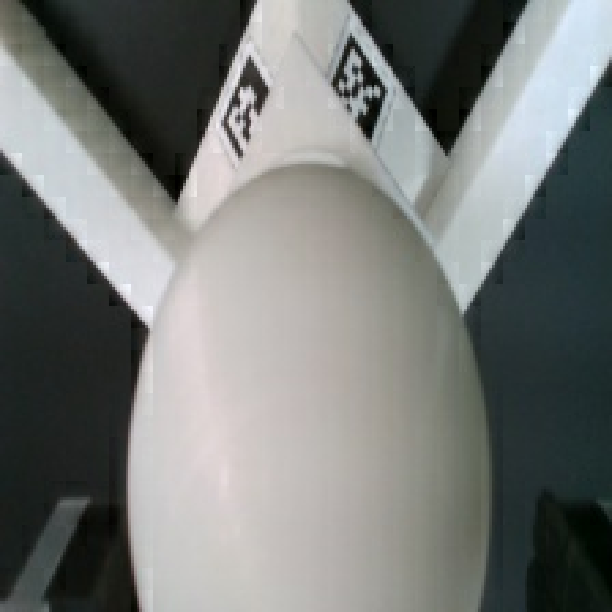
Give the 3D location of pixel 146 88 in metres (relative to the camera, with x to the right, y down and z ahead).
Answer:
(-0.071, -0.051, 0.186)

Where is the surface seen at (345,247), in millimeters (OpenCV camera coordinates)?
(6, -5, 69)

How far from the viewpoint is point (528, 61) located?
0.525 feet

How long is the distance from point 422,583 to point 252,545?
0.088 ft

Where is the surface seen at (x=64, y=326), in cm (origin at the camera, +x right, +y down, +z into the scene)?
(-11.9, 0.7, 20.9)

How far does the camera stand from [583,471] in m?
0.228

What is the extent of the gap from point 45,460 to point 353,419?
0.218 m

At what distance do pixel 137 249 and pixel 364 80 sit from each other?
97mm

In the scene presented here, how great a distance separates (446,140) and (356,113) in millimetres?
49

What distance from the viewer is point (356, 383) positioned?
0.067 metres

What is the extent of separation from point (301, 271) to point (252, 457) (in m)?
0.018

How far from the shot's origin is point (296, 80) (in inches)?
4.89

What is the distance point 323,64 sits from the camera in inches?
6.48

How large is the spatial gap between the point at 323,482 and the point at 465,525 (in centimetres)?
2.5

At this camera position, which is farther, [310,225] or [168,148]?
[168,148]

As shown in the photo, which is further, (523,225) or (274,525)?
(523,225)

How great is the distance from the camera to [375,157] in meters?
0.131

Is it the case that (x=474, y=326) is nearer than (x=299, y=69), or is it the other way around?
(x=299, y=69)

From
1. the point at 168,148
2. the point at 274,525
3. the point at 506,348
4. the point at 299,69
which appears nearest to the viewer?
the point at 274,525

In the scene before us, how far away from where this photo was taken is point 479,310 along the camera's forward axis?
20.8cm

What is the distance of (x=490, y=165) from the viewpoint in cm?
16.2

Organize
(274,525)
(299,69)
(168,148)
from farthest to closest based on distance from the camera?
1. (168,148)
2. (299,69)
3. (274,525)

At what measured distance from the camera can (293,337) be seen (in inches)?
2.61
